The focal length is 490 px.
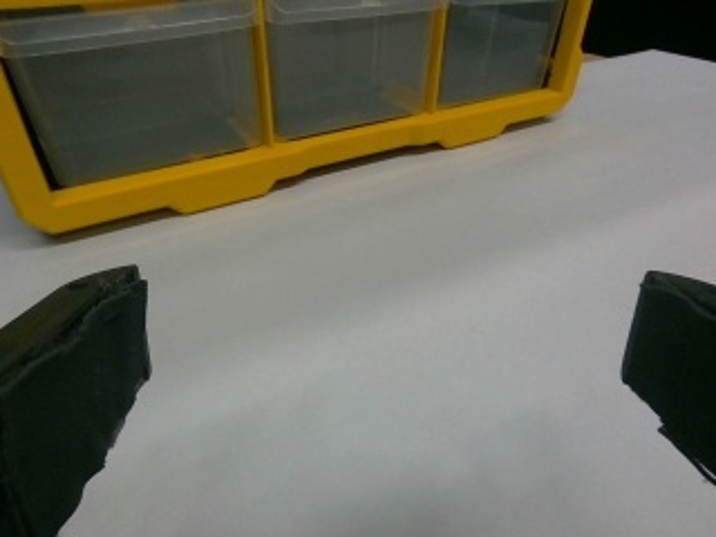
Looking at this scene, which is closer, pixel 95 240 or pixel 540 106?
pixel 95 240

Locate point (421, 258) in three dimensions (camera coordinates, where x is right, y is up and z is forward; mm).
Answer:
(32, 5, 246)

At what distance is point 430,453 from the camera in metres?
0.158

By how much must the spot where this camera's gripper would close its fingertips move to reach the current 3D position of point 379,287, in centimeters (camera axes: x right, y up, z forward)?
(0.4, -0.1, 11.2)

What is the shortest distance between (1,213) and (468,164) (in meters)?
0.291

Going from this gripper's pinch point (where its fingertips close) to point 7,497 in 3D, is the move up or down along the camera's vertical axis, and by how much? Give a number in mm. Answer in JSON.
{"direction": "down", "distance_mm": 19}

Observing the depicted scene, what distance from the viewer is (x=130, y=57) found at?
228 mm

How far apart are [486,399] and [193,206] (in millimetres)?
189

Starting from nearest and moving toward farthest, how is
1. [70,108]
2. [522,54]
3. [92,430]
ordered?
[92,430]
[70,108]
[522,54]

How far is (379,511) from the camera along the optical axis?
14.2cm

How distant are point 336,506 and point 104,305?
0.099 metres

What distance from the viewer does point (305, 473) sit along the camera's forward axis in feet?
0.494

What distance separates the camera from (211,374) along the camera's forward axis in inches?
7.12

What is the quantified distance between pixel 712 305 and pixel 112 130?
25.7 cm

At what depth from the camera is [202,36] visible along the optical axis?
0.239 meters

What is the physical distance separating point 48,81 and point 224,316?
13.6 centimetres

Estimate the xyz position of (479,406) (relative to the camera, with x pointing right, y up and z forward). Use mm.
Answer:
(43, -49, 174)

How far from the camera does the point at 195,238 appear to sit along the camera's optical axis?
0.255 meters

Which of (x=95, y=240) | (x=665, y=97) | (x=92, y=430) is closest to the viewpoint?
(x=92, y=430)

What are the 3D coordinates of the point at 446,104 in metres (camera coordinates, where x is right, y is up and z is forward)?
(0.062, 0.117, 0.347)

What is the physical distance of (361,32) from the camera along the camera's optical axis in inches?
11.16

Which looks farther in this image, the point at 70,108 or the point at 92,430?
the point at 70,108

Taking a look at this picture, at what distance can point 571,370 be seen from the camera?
0.617ft

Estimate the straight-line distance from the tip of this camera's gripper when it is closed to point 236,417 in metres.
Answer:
0.083

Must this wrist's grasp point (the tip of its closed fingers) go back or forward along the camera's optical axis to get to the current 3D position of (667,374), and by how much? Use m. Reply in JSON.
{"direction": "back", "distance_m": 0.031}

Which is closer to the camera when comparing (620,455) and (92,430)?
(92,430)
